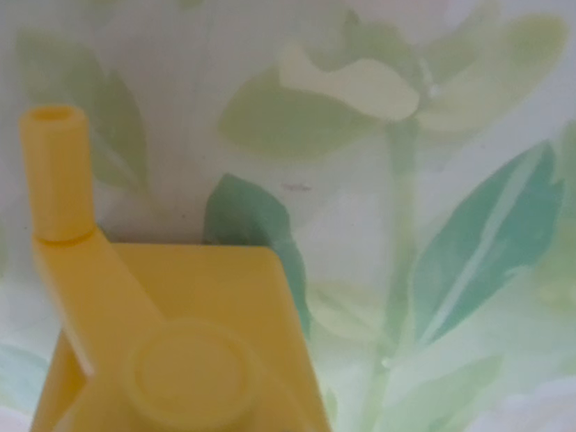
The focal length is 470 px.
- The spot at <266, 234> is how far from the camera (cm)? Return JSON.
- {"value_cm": 11.5}
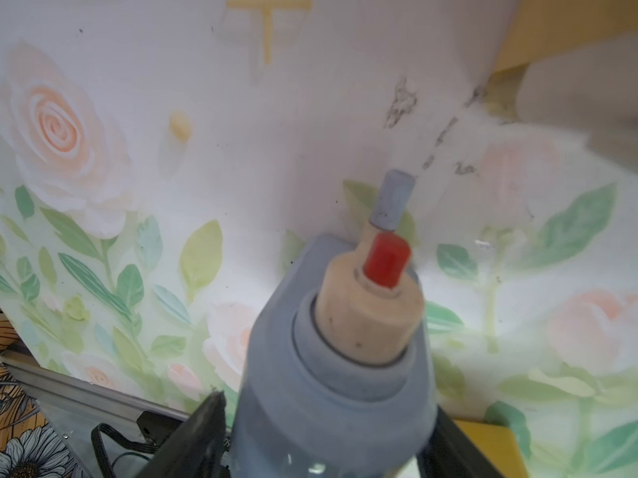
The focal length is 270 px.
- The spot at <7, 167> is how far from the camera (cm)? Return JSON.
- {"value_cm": 17.3}
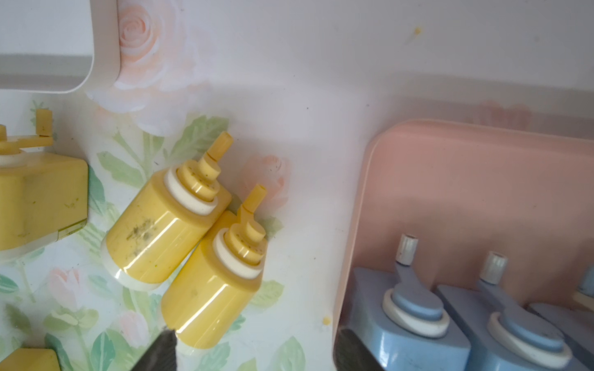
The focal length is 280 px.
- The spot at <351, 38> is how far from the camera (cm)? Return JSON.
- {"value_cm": 20.5}
